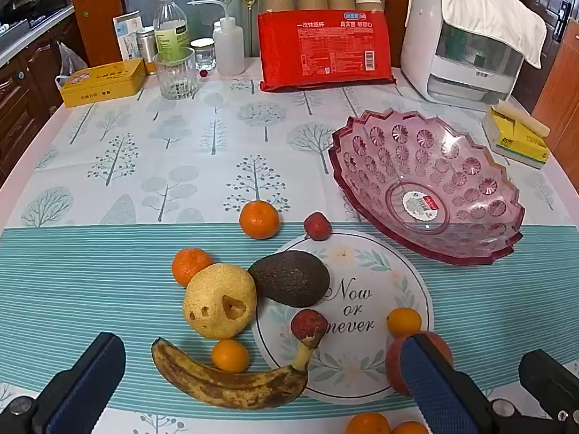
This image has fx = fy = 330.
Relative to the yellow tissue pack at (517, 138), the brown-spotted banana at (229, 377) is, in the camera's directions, 51 cm to the left, 32 cm down and 19 cm back.
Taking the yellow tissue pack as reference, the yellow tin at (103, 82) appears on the left side in the photo.
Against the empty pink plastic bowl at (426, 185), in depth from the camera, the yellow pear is closer.
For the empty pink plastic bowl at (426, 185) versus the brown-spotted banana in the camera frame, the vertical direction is up.
